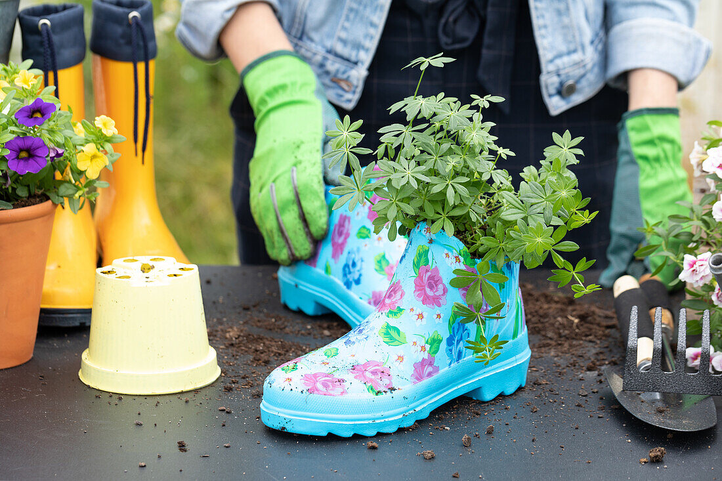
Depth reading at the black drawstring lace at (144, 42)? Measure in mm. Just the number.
1181
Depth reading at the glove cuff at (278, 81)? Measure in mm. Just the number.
1218
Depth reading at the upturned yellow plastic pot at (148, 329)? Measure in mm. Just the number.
942
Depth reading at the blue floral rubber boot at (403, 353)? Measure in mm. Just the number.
907
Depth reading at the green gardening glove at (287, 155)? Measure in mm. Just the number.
1168
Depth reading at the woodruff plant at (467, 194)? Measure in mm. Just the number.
877
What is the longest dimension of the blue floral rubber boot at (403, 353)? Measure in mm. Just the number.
251
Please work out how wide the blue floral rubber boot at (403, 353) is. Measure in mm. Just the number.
102
